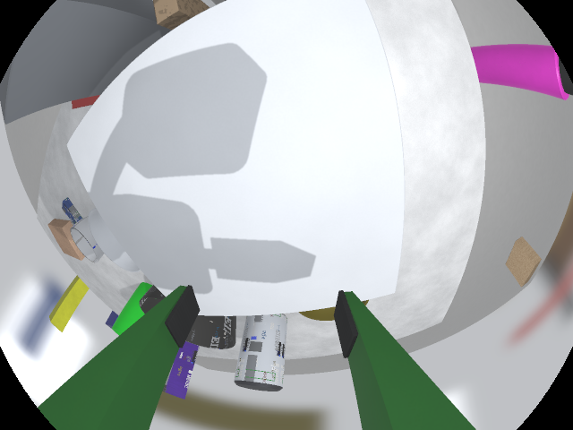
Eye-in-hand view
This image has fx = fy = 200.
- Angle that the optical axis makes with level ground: 57°
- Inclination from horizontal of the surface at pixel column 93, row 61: 90°
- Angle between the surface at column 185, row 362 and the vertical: 0°
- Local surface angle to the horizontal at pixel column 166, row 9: 1°
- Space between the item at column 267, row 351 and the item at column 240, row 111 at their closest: 11.1 cm
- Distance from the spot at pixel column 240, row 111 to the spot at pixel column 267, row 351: 26.2 cm
